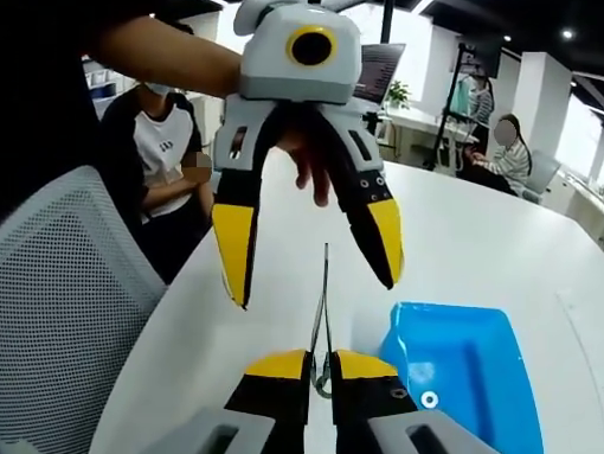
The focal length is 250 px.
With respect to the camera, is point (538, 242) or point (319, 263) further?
point (538, 242)

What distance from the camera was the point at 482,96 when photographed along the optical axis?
4.521 feet

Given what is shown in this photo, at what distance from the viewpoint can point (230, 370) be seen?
0.177 meters

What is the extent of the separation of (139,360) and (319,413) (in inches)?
6.40

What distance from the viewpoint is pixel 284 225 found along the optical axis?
356mm

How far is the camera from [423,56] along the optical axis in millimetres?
3014

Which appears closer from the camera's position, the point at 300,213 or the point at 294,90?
the point at 294,90

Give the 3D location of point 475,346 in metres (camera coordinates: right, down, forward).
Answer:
(0.171, 0.119, 0.184)

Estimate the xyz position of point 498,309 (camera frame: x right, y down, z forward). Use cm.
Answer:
(18.0, 7.6, 16.9)

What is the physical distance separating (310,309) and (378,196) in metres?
0.146

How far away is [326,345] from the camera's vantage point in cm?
20.3

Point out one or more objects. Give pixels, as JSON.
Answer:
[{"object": "tweezers", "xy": [322, 298]}]

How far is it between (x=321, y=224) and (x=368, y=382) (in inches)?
11.65

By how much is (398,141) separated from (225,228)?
3.010 metres

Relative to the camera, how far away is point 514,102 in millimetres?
2581

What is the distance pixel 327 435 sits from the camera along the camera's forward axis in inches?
5.31

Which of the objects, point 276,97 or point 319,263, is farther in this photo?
point 319,263

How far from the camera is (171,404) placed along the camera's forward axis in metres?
0.141
